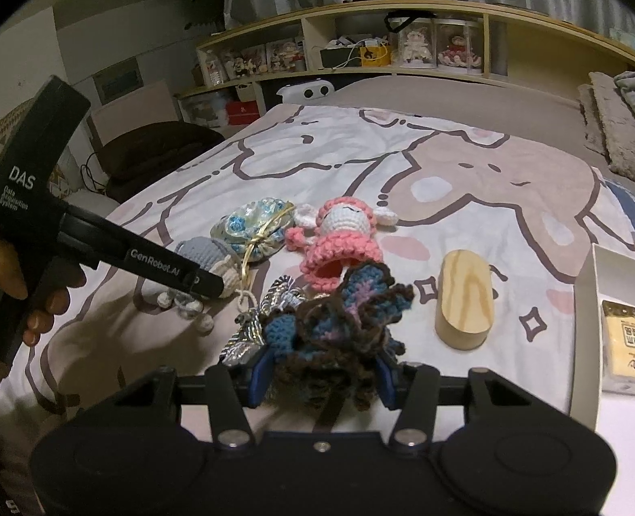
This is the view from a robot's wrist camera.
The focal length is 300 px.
Tell me how far it is between point 494,205 and point 119,114. (in centimeters) Roughly is fine.
181 cm

What's the distance to point 422,320 from the camera position? (in centimeters) Roughly is fine.
22 cm

Find the difference in distance from the camera, point 474,107 versus point 98,327. (in centimeters) Roughly is fine.
38 cm

How far does the camera sit from point 433,73? (in centimeters) Roughly is fine.
88 cm

How far back is point 119,114 relative to point 494,205, as seen by the camera? (in centimeters) Roughly is fine.
97 cm

Give me the depth of point 458,38. (in centimeters) Roughly is fine.
80 cm

